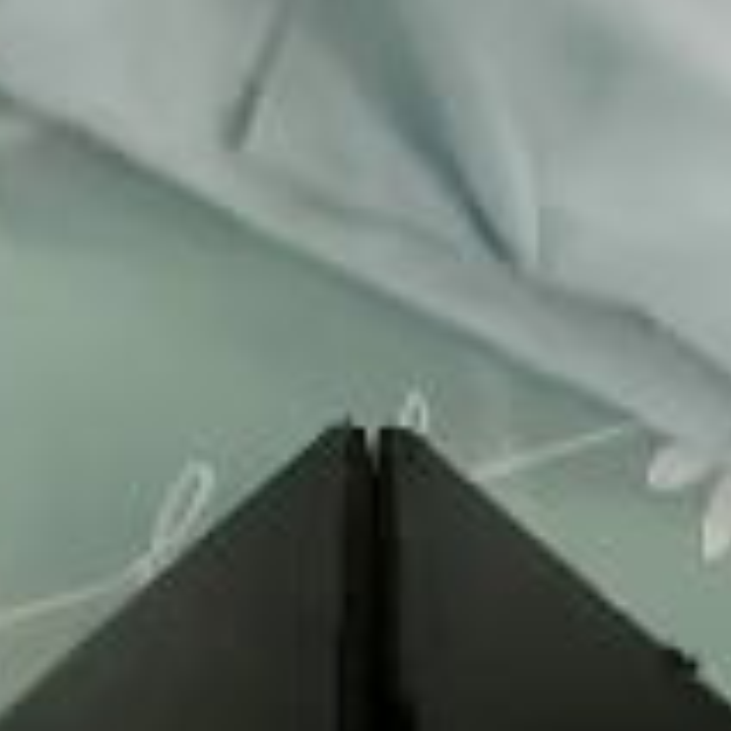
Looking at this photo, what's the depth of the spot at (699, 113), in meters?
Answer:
0.493 m.
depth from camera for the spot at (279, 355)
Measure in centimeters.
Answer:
42.2 cm.
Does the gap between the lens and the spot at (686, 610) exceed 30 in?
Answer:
No.
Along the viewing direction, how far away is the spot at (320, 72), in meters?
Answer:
0.432 m.
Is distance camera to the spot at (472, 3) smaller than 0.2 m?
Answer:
No.
